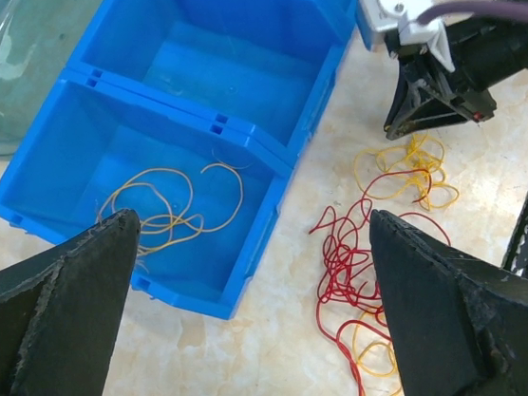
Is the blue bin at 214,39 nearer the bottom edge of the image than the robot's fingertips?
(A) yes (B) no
B
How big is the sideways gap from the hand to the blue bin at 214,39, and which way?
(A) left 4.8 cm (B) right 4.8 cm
A
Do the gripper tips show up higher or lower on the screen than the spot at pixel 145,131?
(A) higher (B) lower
B
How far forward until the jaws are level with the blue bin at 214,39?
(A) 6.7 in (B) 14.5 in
B
